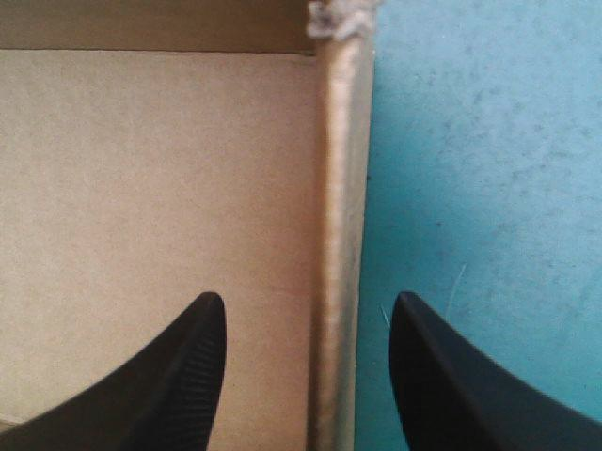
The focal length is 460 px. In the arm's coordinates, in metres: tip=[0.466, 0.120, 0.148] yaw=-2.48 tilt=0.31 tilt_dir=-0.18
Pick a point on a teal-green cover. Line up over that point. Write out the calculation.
Teal-green cover: pixel (483, 207)
Spot straight below the gripper: (336, 265)
Gap right in the picture ≈ 0.053 m
Gap up in the picture ≈ 0.026 m
Picture right, in the arm's axes = (cos(yaw), sin(yaw)) = (cos(-2.48), sin(-2.48)) = (-0.789, -0.614)
Picture up, in the arm's axes = (-sin(yaw), cos(yaw)) = (0.614, -0.789)
Move = gap right × picture right + gap up × picture up = 0.053 × (-0.789, -0.614) + 0.026 × (0.614, -0.789) = (-0.026, -0.053) m
New position = tip + move = (0.466, 0.120) + (-0.026, -0.053) = (0.440, 0.067) m
Length of the move = √((-0.026)² + (-0.053)²) = 0.059 m
Already lined up (within 0.02 m)? 0.059 ≥ 0.02, so no
